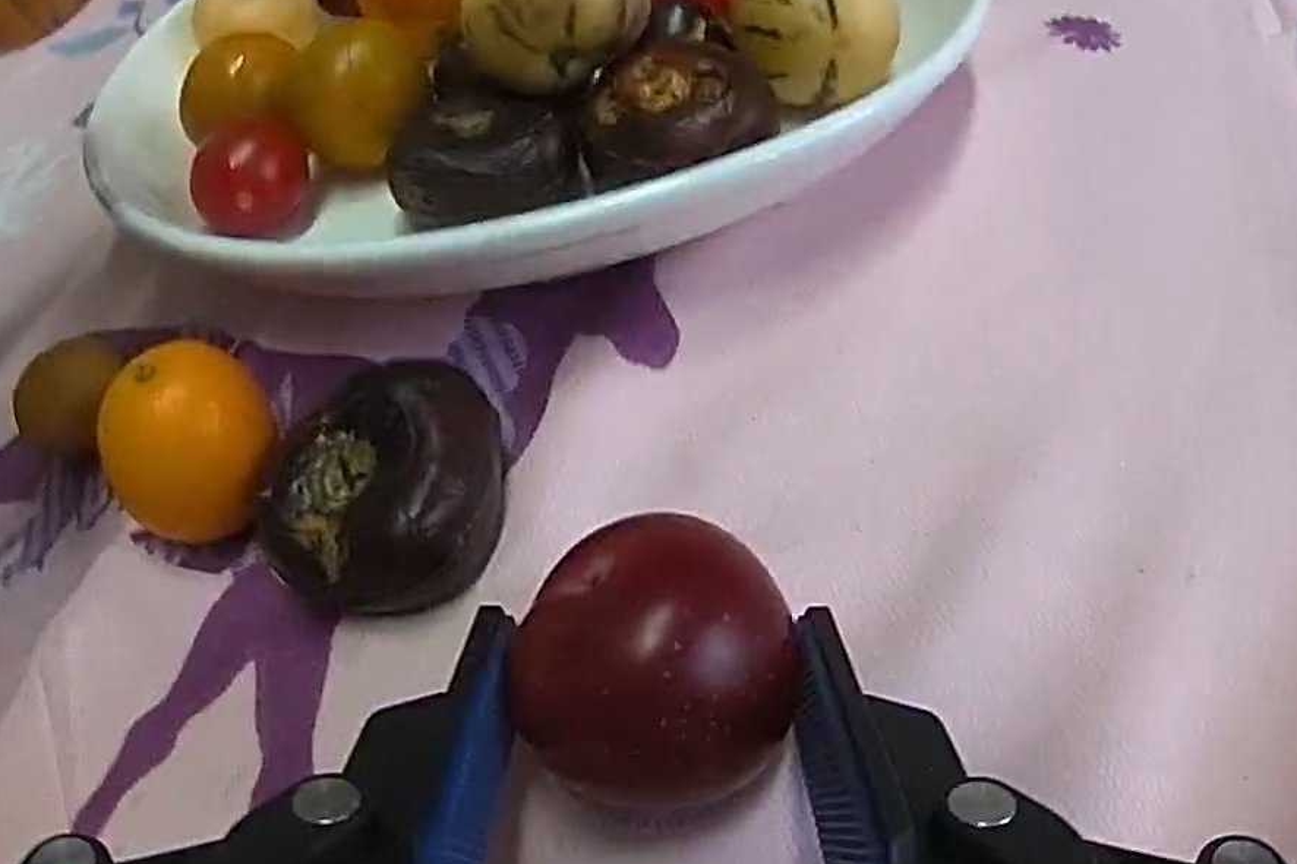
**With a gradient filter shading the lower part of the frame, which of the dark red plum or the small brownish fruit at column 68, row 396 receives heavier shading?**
the dark red plum

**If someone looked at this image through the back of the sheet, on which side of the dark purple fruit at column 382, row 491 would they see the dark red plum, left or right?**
left

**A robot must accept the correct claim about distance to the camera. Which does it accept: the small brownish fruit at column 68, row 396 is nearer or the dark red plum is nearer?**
the dark red plum is nearer

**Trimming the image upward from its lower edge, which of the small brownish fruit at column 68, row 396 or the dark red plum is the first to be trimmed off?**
the dark red plum

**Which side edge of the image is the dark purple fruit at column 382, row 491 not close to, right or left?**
right

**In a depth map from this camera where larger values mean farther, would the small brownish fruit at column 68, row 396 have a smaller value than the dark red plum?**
no

